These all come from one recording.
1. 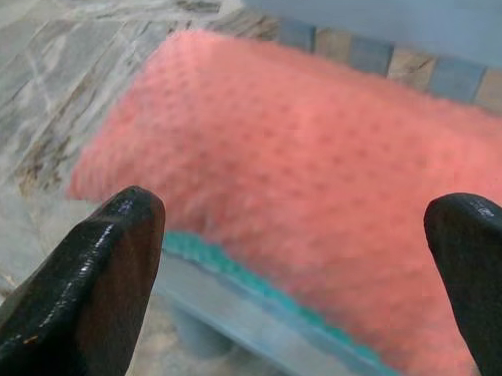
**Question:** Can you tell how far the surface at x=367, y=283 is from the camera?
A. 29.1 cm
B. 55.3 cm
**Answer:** A

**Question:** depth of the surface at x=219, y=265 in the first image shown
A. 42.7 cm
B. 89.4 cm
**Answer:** A

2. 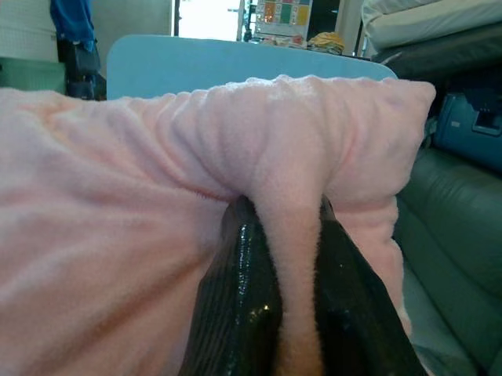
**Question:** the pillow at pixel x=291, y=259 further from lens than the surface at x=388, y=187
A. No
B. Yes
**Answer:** A

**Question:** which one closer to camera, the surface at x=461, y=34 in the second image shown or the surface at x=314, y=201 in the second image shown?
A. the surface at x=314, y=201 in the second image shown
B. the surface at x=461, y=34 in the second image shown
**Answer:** A

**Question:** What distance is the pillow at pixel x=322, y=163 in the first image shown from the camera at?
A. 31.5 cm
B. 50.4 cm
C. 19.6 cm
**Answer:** A

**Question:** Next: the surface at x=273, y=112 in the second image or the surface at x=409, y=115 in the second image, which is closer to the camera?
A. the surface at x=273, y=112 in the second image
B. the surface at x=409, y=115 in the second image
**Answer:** A

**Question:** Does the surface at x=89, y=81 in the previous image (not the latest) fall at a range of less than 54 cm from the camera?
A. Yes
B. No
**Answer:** B

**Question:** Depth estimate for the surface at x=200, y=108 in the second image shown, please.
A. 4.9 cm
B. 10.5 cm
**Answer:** B

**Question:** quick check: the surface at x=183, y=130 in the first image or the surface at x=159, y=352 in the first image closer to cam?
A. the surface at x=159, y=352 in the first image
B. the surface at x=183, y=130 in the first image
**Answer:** B

